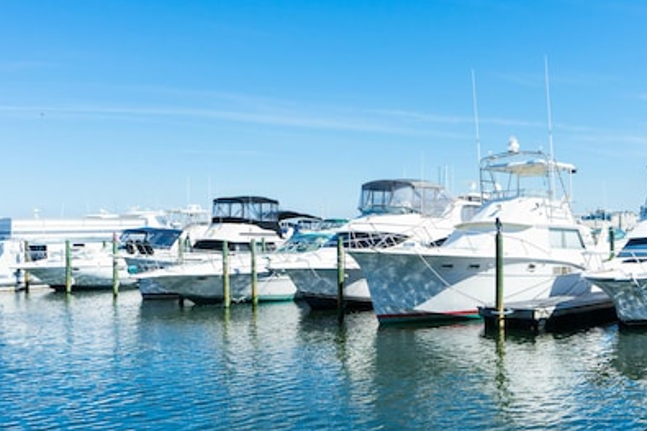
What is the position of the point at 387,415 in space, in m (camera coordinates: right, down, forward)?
(1.30, 4.04, 15.16)

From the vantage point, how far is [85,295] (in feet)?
143

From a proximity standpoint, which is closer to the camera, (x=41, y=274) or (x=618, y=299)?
(x=618, y=299)

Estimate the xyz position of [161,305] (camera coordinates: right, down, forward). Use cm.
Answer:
(-784, 438, 3694)

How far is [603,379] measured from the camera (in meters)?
17.5

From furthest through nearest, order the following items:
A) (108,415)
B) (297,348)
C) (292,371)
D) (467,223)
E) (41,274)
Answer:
(41,274)
(467,223)
(297,348)
(292,371)
(108,415)

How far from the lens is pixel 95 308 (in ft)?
121

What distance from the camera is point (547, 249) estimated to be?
2758cm

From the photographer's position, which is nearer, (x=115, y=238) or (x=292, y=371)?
(x=292, y=371)

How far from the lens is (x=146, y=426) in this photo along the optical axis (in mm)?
14720

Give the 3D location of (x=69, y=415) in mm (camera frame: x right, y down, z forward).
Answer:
(-5249, 4145, 15887)

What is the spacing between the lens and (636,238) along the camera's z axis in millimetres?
26520

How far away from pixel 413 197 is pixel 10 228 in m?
29.2

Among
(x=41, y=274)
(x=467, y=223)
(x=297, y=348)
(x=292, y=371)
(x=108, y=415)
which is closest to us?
(x=108, y=415)

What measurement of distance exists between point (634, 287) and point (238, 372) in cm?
1259

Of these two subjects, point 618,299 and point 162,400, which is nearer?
point 162,400

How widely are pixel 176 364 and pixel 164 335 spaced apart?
618 centimetres

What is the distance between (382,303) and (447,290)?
2.41 meters

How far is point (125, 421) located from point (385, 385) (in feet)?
19.7

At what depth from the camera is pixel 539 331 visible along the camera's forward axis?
24369 millimetres

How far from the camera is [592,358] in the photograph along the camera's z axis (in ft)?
66.2

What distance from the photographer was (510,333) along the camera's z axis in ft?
79.9

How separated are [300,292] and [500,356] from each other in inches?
560
